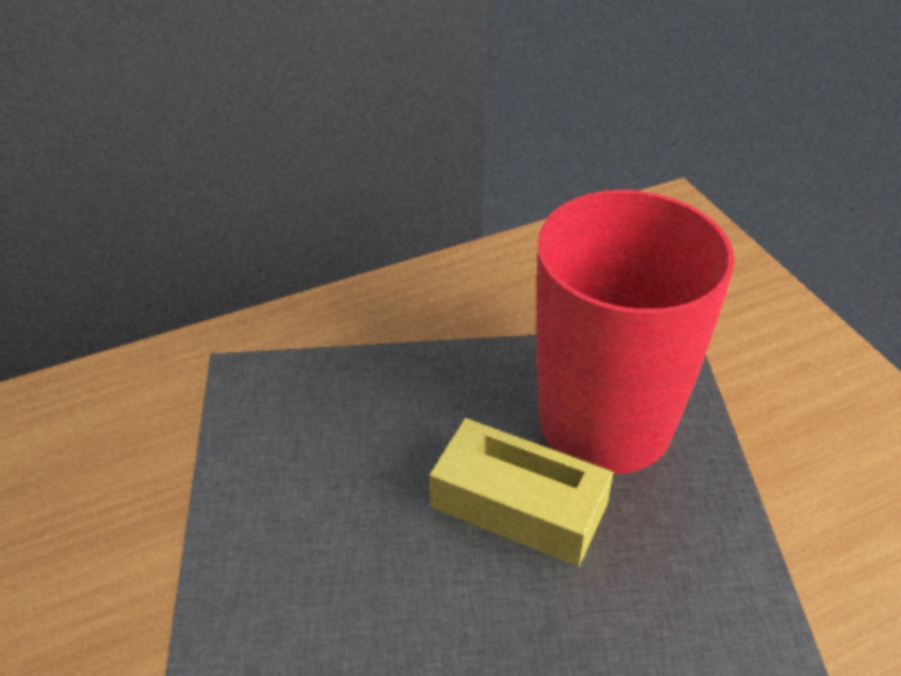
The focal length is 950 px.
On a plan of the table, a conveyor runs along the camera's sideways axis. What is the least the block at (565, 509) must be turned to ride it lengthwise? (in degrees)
about 26 deg
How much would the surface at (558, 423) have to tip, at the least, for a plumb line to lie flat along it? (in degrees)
about 6 deg
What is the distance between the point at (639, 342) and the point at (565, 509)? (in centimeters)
about 8.4 centimetres
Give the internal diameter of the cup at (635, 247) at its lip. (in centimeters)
about 7.9 centimetres
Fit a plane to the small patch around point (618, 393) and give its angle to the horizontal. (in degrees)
about 86 deg
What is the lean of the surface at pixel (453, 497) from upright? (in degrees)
about 0 deg
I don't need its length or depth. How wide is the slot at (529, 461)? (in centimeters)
about 1.1 centimetres
